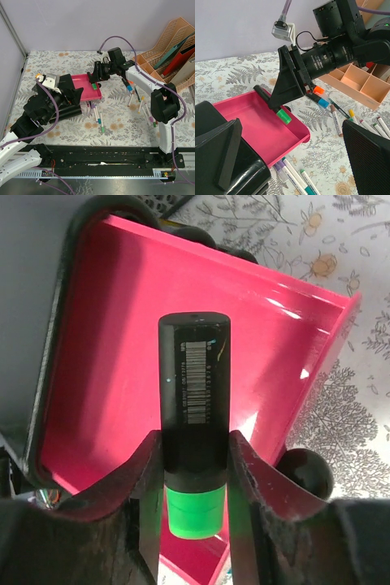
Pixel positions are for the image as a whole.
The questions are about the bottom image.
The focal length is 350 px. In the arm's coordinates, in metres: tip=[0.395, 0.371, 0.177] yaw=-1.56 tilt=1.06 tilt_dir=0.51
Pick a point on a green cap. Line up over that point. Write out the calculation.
Green cap: pixel (196, 512)
Spot straight below the gripper: (268, 426)
Error right in the image ≈ 0.007 m, ignoring height (the point only appears left of the landing spot because of the viewpoint)
Error up in the image ≈ -0.029 m
Image right, in the arm's axes = (cos(yaw), sin(yaw)) = (cos(-1.56), sin(-1.56)) = (0.011, -1.000)
Image up, in the arm's axes = (-sin(yaw), cos(yaw)) = (1.000, 0.011)
Move = error right × image right + error up × image up = 0.007 × (0.011, -1.000) + (-0.029) × (1.000, 0.011) = (-0.029, -0.007) m
New position = tip + move = (0.395, 0.371) + (-0.029, -0.007) = (0.366, 0.364) m
Length of the move = √((-0.029)² + (-0.007)²) = 0.030 m
Lined up to begin with (within 0.02 m)? 0.030 ≥ 0.02, so no
